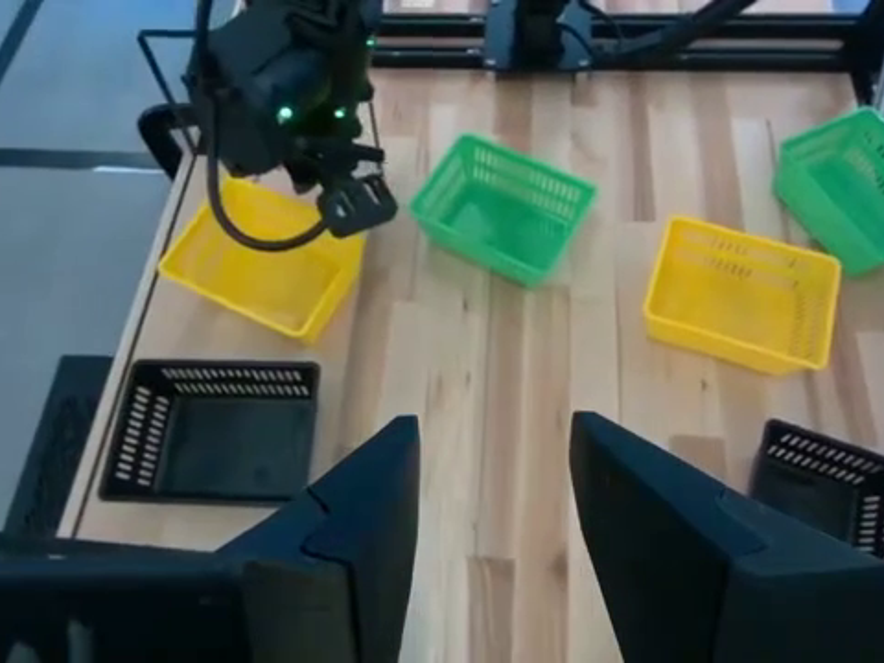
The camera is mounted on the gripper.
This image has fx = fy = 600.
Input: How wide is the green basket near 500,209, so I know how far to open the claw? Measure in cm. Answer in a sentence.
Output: The width across the green basket near 500,209 works out to 15.5 cm.
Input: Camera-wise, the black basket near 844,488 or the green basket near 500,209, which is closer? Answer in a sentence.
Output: Looking at the black basket near 844,488 and the green basket near 500,209, what sits nearer the lens is the black basket.
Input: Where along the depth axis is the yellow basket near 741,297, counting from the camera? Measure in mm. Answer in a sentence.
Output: From the viewpoint of this photo, the yellow basket near 741,297 is 577 mm away.
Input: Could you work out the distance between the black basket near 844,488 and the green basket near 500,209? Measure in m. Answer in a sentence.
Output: distance from the black basket near 844,488 to the green basket near 500,209 is roughly 0.407 m
